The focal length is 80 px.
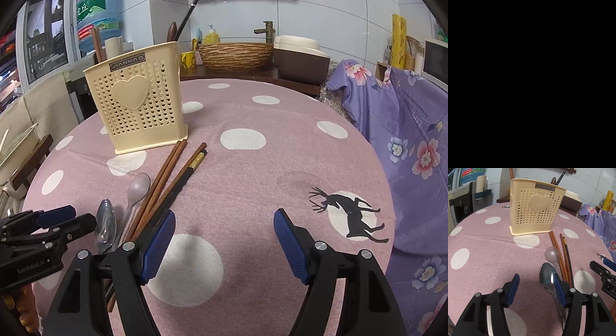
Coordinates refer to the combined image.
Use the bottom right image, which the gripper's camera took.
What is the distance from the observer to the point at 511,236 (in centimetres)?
21.5

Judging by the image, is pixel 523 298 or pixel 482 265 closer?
pixel 523 298

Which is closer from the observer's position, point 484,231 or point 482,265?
point 482,265

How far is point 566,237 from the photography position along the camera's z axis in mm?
252

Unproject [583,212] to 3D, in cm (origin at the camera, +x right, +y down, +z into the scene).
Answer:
(47.8, -37.8, 56.0)

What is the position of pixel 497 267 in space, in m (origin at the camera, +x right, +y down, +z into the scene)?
(-0.069, 0.031, 0.145)

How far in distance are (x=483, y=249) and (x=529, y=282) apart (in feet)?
0.449

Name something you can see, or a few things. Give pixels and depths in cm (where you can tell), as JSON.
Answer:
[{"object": "cream perforated utensil holder", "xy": [535, 209], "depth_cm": 17.7}, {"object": "pink polka-dot table", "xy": [478, 248], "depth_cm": 17.1}, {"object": "metal spoon", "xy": [547, 276], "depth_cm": 12.7}, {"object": "water dispenser", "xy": [462, 201]}, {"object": "translucent plastic spoon", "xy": [552, 254], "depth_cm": 17.1}]

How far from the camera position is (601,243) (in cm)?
29.9

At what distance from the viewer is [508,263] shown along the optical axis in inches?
6.18

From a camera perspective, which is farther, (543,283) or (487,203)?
(487,203)

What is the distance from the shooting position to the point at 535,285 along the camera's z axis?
0.433ft

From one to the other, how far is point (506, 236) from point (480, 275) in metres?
0.126

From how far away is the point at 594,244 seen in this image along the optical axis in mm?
268

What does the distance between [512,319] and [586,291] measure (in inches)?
6.22

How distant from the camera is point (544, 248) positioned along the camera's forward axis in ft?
0.653

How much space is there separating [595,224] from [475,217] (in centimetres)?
95.2

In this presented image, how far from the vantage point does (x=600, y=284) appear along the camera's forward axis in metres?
0.139
